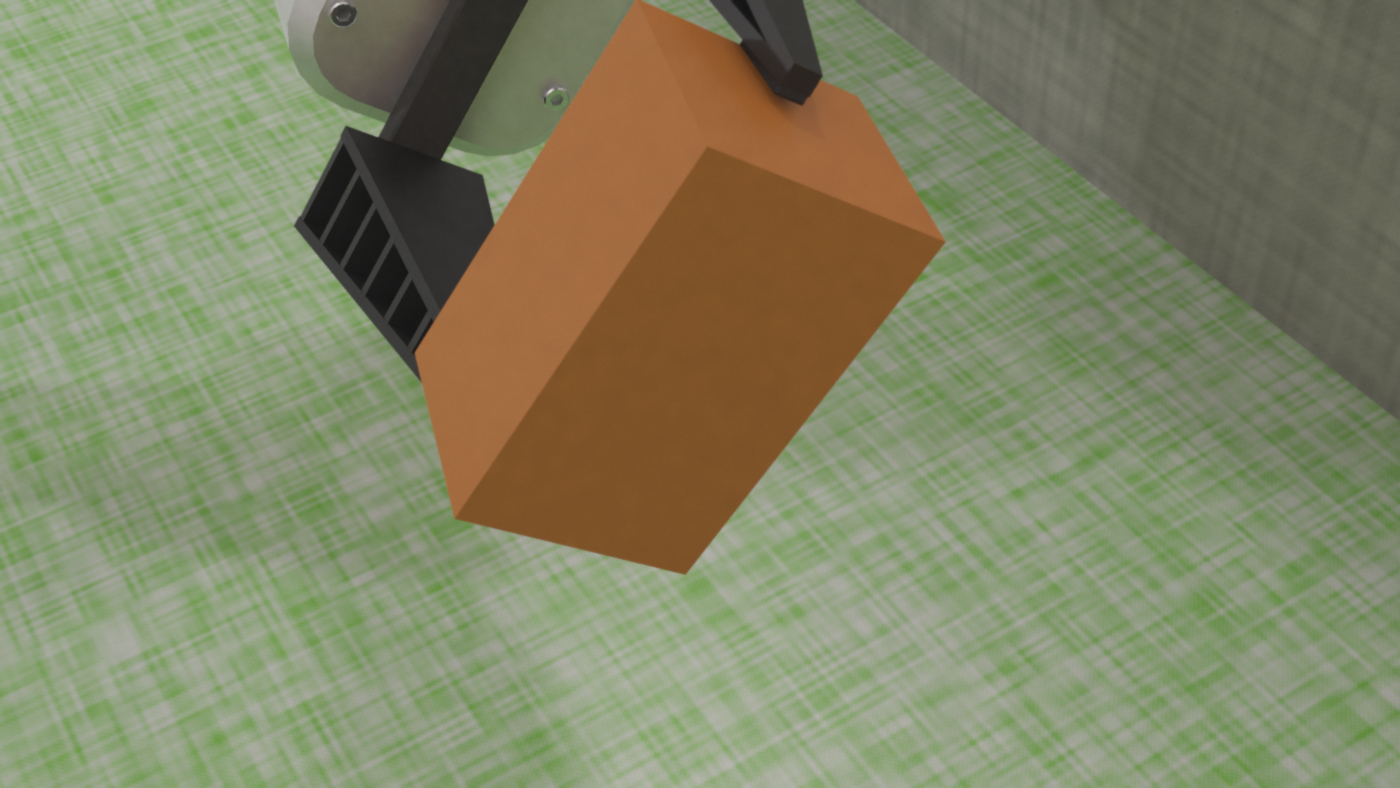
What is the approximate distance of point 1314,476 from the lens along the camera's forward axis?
49.4 cm

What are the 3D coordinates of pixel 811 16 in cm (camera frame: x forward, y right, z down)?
(66.3, 4.1, -13.8)

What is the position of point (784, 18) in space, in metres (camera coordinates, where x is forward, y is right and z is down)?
(0.241, 0.011, -0.050)

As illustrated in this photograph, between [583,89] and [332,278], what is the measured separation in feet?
1.108

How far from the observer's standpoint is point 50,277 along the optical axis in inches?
22.51

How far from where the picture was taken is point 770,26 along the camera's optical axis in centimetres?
23.9

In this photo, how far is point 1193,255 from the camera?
1.830 feet

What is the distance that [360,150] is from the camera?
0.326m

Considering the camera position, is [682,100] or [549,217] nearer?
[682,100]

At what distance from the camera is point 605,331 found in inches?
8.98

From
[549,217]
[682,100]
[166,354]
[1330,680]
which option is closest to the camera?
[682,100]

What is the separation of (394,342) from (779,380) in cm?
8.6

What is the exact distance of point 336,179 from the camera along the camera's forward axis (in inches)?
13.17

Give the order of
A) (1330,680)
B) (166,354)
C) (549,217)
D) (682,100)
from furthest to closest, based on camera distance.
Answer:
(166,354)
(1330,680)
(549,217)
(682,100)

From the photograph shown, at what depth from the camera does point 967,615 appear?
0.464 metres

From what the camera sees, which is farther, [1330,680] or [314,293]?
[314,293]

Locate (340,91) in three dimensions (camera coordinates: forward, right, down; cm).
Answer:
(33.3, -6.6, -5.6)

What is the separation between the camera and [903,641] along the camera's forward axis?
18.07 inches

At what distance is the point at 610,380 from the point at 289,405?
0.312 m

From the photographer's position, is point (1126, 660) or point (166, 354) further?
point (166, 354)

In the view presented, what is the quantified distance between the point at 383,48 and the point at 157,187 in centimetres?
29.9

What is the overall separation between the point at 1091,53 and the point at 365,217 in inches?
12.25
